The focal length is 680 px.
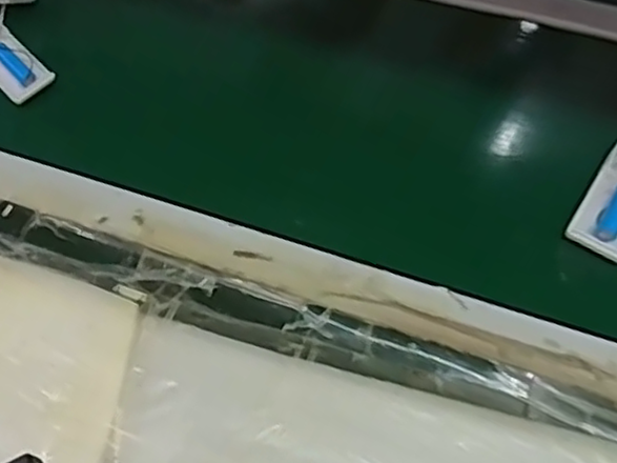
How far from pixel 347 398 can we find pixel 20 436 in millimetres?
199

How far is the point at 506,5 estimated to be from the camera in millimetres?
756

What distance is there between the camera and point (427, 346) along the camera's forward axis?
466 mm

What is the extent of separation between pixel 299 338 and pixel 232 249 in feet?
0.257

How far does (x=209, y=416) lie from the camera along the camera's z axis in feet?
1.345

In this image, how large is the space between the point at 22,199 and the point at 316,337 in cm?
23.3

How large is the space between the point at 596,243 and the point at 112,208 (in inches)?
13.48

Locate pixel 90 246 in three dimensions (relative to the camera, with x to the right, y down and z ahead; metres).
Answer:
(-0.155, 0.011, 0.465)

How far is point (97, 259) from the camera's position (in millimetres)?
460

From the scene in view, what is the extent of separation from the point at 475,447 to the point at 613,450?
79mm

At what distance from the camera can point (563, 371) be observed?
48.1 centimetres

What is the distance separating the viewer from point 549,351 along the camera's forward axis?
48.7cm

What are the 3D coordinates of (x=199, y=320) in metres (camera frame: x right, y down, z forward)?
(-0.075, 0.060, 0.448)

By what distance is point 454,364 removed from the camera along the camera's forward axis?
466 mm

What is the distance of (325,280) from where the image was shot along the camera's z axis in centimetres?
48.5

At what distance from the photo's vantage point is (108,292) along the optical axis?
1.443 feet

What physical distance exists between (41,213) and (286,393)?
0.215 m

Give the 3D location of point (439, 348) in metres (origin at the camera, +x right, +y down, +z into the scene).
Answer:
(0.078, 0.076, 0.467)
